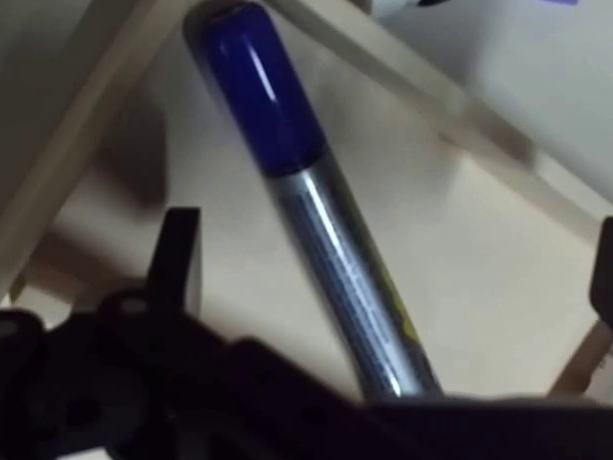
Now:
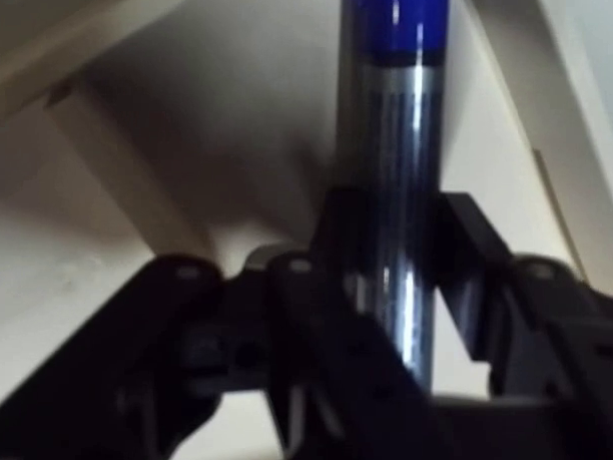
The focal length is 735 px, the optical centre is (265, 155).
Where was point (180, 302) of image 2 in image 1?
on the gripper
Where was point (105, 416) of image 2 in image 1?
on the gripper
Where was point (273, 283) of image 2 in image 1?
on the gripper
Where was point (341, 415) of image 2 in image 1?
on the gripper
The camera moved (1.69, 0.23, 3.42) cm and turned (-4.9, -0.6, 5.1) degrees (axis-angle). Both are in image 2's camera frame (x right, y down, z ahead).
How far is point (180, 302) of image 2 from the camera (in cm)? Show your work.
In image 1: it moves with the camera, so can't triangulate
Depth by eye ≈ 11.4 cm
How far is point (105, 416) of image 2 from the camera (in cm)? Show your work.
In image 1: it moves with the camera, so can't triangulate
Depth by eye ≈ 9.0 cm
